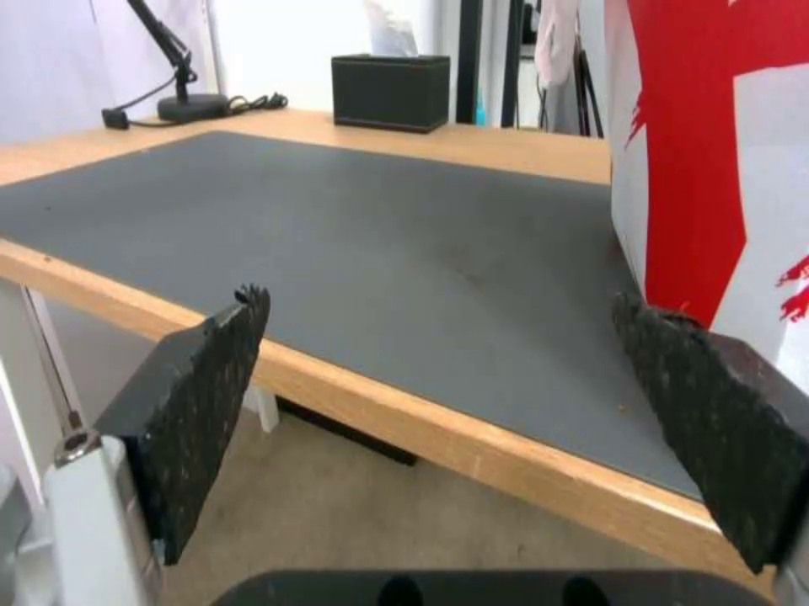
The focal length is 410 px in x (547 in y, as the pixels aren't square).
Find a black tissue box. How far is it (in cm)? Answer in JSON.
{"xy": [397, 93], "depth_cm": 75.4}
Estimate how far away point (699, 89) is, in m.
0.177
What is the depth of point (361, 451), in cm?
126.2
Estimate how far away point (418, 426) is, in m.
0.244
